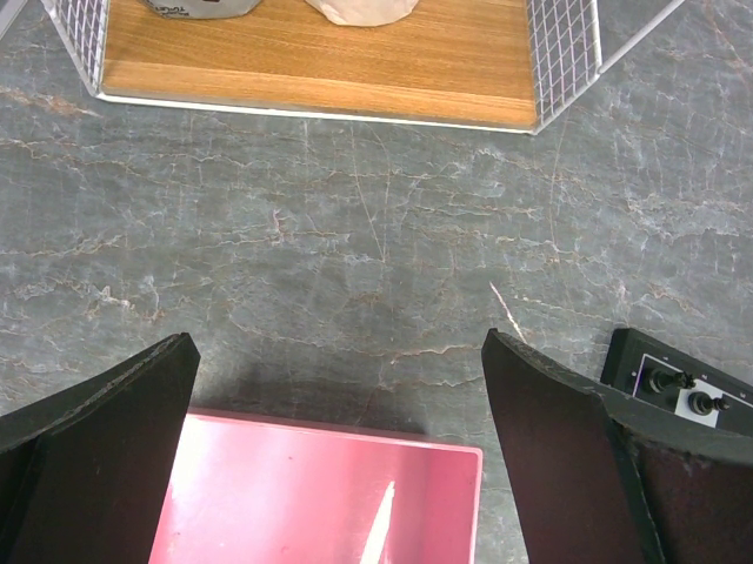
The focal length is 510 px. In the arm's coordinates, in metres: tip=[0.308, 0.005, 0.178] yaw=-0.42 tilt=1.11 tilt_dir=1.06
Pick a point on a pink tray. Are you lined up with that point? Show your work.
Pink tray: pixel (282, 498)
Going straight down, the gripper lands at: (291, 374)
Gap right in the picture ≈ -0.004 m
Gap up in the picture ≈ -0.071 m
Picture right, in the arm's axes = (cos(yaw), sin(yaw)) = (cos(-0.42), sin(-0.42)) = (0.913, -0.408)
Picture up, in the arm's axes = (-sin(yaw), cos(yaw)) = (0.408, 0.913)
Move = gap right × picture right + gap up × picture up = -0.004 × (0.913, -0.408) + (-0.071) × (0.408, 0.913) = (-0.033, -0.063) m
Target = tip + move = (0.308, 0.005) + (-0.033, -0.063) = (0.275, -0.058) m
Length of the move = √((-0.033)² + (-0.063)²) = 0.071 m
Lined up (within 0.02 m)? 0.071 ≥ 0.02, so no
